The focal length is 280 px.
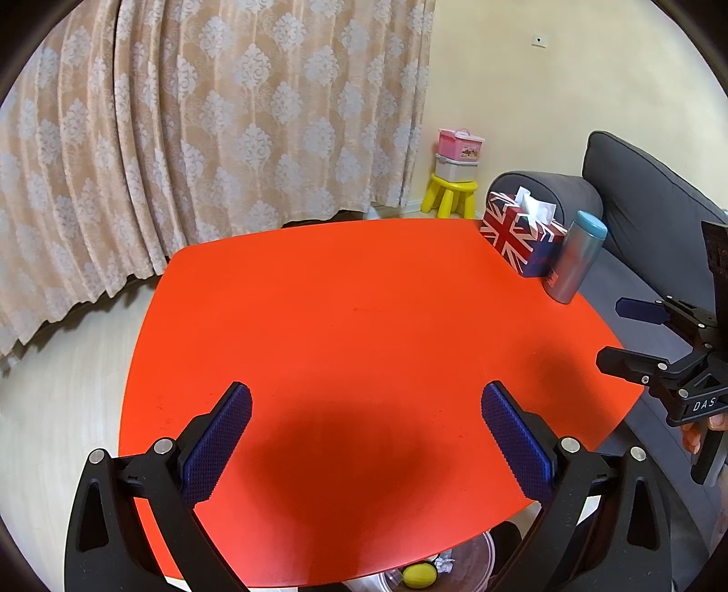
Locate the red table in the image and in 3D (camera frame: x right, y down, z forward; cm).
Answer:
(355, 292), at (-1.6, -2.2, 38.4)

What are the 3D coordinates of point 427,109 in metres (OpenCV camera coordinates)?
(0.313, -1.026, 1.158)

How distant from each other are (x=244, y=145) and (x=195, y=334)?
864 mm

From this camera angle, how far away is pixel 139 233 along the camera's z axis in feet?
2.515

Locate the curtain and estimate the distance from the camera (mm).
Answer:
(205, 137), 735 mm

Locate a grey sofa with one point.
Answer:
(646,219)

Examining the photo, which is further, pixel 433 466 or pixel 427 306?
pixel 427 306

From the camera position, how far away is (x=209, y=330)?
310 mm

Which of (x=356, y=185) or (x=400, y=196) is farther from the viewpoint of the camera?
(x=400, y=196)

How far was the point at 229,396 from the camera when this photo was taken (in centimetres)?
9.3

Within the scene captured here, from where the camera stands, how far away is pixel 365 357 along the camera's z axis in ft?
1.006

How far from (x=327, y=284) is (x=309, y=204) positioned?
0.922 m

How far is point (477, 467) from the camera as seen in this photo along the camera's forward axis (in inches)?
8.60

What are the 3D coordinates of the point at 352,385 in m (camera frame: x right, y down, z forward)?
(-0.015, 0.079, 0.279)

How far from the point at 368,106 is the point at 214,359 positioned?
1167 mm

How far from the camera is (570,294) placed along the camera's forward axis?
394 mm

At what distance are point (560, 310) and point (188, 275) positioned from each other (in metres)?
0.621

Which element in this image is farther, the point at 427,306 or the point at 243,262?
the point at 243,262

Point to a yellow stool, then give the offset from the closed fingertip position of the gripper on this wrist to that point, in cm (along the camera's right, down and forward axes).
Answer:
[451,194], offset (48.0, -68.9, 132.9)

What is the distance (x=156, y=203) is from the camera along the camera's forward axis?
764mm

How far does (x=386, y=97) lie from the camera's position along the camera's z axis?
1017 millimetres
